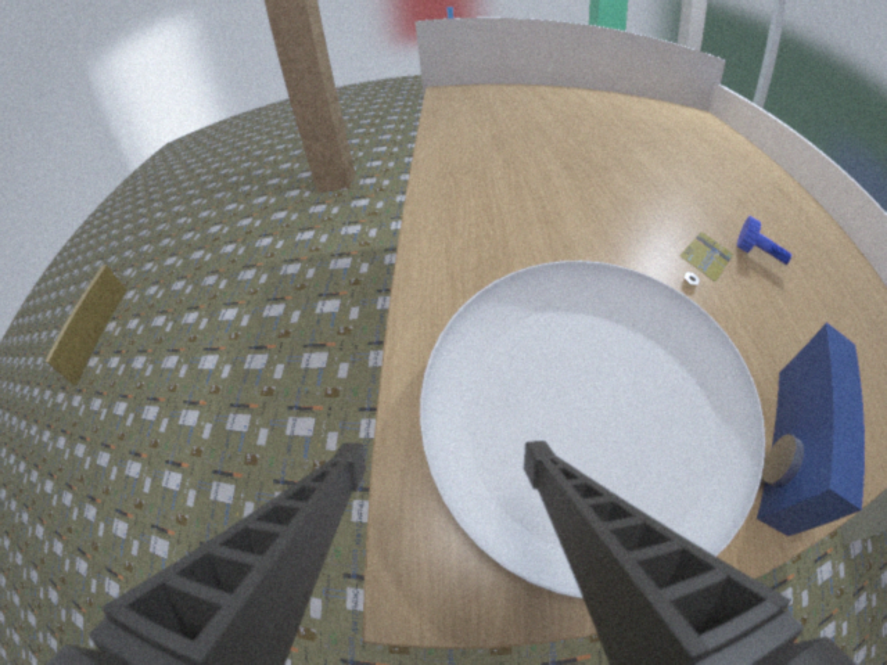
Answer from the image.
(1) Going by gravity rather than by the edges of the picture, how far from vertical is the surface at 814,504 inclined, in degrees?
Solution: 1
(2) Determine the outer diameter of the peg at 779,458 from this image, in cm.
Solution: 4.0
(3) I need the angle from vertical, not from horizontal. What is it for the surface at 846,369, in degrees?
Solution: 90
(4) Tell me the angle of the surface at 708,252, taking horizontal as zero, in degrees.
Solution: 0
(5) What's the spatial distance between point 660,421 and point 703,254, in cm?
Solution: 24.9
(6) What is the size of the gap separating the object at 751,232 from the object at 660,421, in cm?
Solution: 19.4
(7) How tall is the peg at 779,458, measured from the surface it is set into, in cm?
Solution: 1.0
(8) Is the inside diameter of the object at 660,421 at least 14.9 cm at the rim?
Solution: yep
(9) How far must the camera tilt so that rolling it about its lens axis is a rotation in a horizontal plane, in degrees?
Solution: 38
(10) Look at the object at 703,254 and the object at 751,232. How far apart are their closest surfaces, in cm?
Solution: 1.5
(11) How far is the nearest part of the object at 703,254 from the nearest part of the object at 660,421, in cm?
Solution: 10.5
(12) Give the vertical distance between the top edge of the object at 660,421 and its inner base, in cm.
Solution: 3.0
